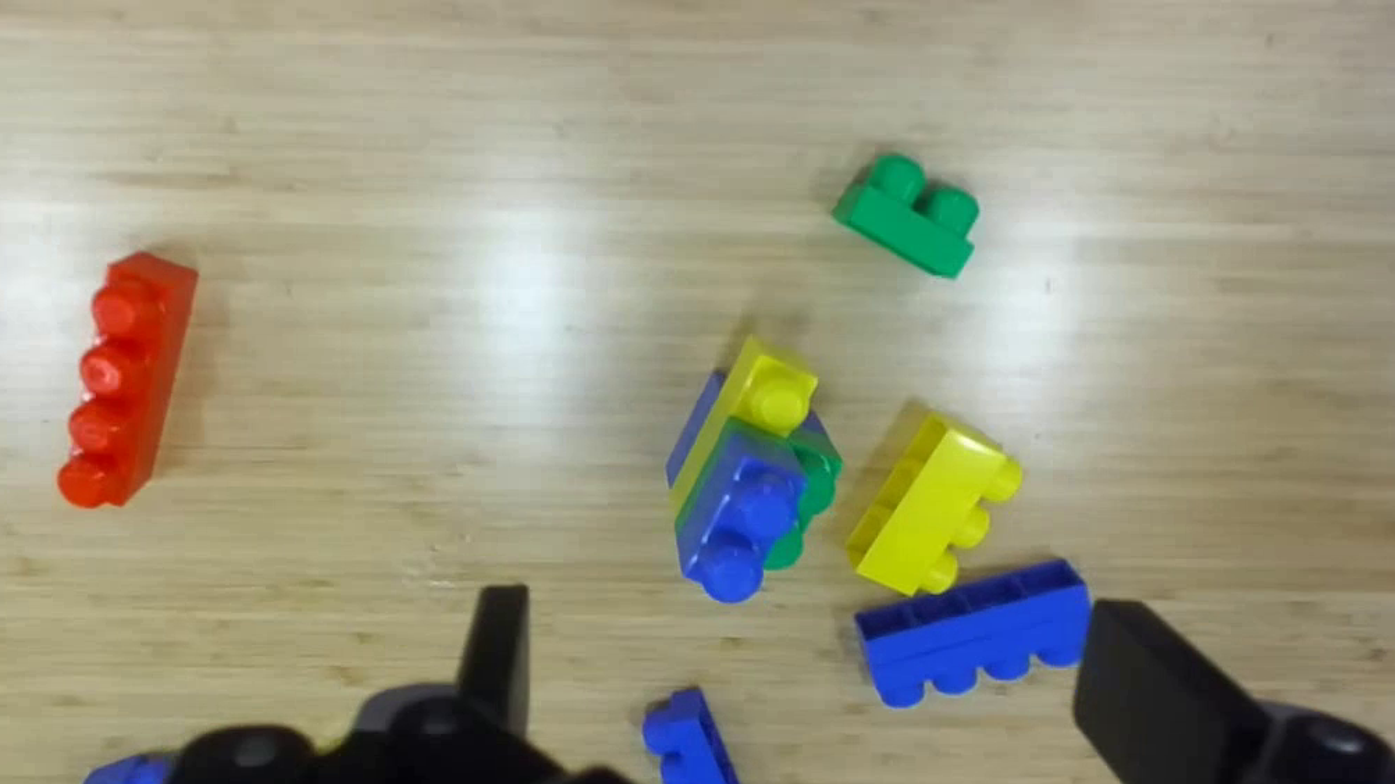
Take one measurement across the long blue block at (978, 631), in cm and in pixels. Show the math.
Actual size ≈ 5.7 cm
Endpoints: (966, 585), (990, 676)
Apparent size = √((990 - 966)² + (676 - 585)²) = 94 px
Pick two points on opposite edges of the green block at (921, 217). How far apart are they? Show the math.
Actual size ≈ 6.5 cm
Endpoints: (858, 181), (973, 247)
Apparent size = √((973 - 858)² + (247 - 181)²) = 133 px
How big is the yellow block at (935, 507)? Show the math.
Actual size ≈ 9.6 cm
Endpoints: (884, 584), (983, 436)
Apparent size = √((983 - 884)² + (584 - 436)²) = 178 px
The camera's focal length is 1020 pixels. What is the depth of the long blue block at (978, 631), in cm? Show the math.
Distance from the camera = focal length · actual size / apparent size = 1020 · 5.7 / 94 = 61.9 cm
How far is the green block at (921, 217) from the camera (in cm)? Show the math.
Distance from the camera = focal length · actual size / apparent size = 1020 · 6.5 / 133 = 49.8 cm
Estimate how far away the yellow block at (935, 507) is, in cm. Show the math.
Distance from the camera = focal length · actual size / apparent size = 1020 · 9.6 / 178 = 55.0 cm
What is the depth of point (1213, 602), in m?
0.616
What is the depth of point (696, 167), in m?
0.507
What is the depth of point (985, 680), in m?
0.638
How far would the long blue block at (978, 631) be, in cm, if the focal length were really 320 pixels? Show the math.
Distance from the camera = focal length · actual size / apparent size = 320 · 5.7 / 94 = 19.4 cm
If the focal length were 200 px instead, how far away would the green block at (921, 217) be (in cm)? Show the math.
Distance from the camera = focal length · actual size / apparent size = 200 · 6.5 / 133 = 9.8 cm
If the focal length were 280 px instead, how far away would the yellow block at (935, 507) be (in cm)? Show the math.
Distance from the camera = focal length · actual size / apparent size = 280 · 9.6 / 178 = 15.1 cm
